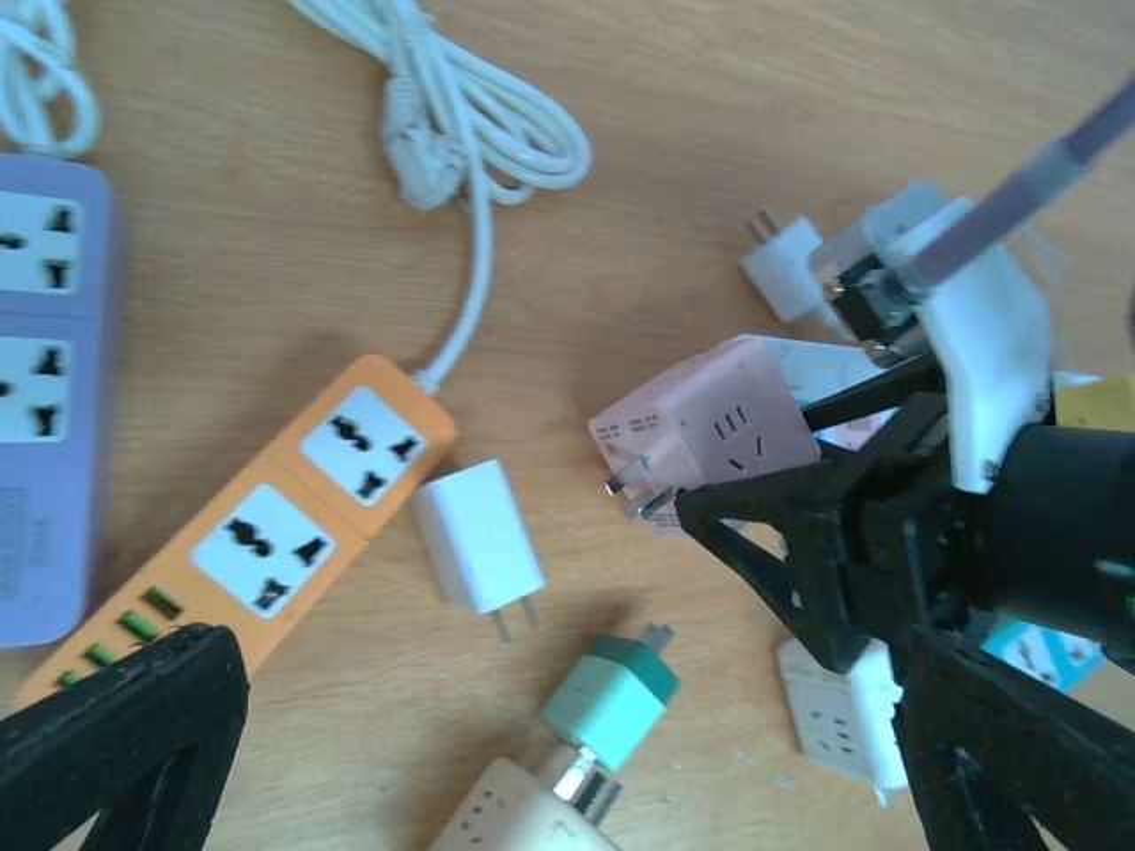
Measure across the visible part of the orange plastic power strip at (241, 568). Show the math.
Real span ≈ 4.8 cm
Edges: (193, 519), (293, 622)
Apparent span = √((293 - 193)² + (622 - 519)²) = 144 px
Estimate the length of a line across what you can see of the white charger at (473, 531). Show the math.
Real span ≈ 5.0 cm
Edges: (453, 475), (502, 608)
Apparent span = √((502 - 453)² + (608 - 475)²) = 142 px
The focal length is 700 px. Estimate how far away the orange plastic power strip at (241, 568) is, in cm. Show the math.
Distance = focal length · real span / apparent span = 700 · 4.8 / 144 = 23.3 cm
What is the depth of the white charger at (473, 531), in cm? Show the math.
Distance = focal length · real span / apparent span = 700 · 5.0 / 142 = 24.6 cm
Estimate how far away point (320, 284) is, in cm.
29.1
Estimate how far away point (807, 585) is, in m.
0.202
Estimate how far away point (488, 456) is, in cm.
30.5
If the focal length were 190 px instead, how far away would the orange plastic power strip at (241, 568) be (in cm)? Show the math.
Distance = focal length · real span / apparent span = 190 · 4.8 / 144 = 6.3 cm
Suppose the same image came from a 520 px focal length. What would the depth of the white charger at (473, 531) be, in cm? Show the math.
Distance = focal length · real span / apparent span = 520 · 5.0 / 142 = 18.3 cm
